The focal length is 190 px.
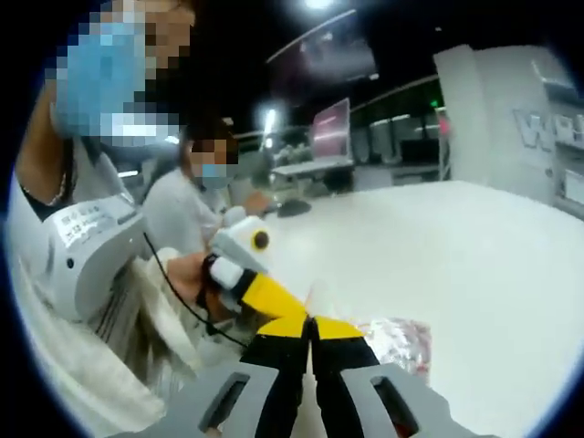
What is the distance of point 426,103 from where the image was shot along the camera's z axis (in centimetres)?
245.9

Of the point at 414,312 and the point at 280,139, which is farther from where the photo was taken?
the point at 280,139

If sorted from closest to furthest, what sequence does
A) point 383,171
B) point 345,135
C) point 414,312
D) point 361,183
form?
point 414,312 < point 345,135 < point 383,171 < point 361,183

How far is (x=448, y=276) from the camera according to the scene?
0.198 meters

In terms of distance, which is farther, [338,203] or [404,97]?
[404,97]

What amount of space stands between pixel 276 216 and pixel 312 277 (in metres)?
0.333

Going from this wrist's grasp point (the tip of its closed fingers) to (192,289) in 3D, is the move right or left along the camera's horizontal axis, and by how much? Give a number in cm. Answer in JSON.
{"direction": "left", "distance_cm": 13.5}

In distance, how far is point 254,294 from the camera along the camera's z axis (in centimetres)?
12.2

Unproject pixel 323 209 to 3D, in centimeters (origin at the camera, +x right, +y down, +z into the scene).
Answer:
(5.7, -4.9, 57.1)

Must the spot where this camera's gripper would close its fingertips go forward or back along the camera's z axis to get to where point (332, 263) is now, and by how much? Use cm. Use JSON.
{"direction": "forward", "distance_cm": 15.6}

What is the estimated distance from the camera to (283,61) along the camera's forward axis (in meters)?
0.702

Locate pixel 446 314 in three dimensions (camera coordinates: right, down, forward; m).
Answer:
(0.148, 0.092, 0.145)

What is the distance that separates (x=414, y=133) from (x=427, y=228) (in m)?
3.652

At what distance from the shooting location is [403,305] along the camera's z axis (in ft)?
0.579

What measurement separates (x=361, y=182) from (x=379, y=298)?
103.40 inches

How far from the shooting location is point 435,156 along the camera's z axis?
7.931ft

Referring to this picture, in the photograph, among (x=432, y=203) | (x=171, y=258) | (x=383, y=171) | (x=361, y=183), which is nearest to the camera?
(x=171, y=258)

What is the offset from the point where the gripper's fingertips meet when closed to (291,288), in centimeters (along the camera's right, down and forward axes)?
(-2.7, 2.5, 10.9)

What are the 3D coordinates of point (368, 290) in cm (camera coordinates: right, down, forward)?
(7.6, 7.7, 21.2)

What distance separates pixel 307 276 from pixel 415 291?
144 millimetres

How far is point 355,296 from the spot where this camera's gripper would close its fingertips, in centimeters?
9.7

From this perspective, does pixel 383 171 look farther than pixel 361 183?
No

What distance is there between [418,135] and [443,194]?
321.1 centimetres

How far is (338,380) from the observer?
51 millimetres

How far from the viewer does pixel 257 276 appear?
12.9 cm

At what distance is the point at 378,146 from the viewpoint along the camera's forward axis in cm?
382.1

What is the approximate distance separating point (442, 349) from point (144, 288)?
294mm
